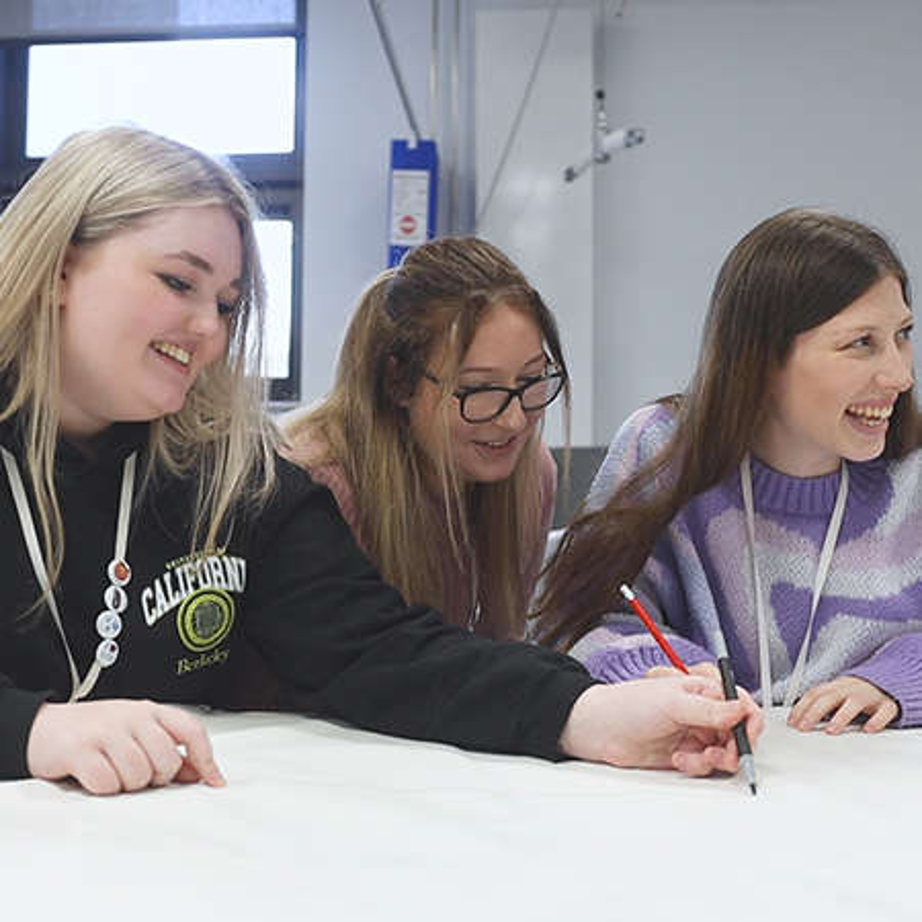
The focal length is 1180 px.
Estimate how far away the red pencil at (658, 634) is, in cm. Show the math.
Edges: (622, 585), (683, 672)
True span across the view ≈ 9.5 cm
Span in the image = √((683 − 622)² + (672 − 585)²) = 106 px
Depth = focal length × true span ÷ span in the image = 1180 × 9.5 ÷ 106 = 105.8 cm
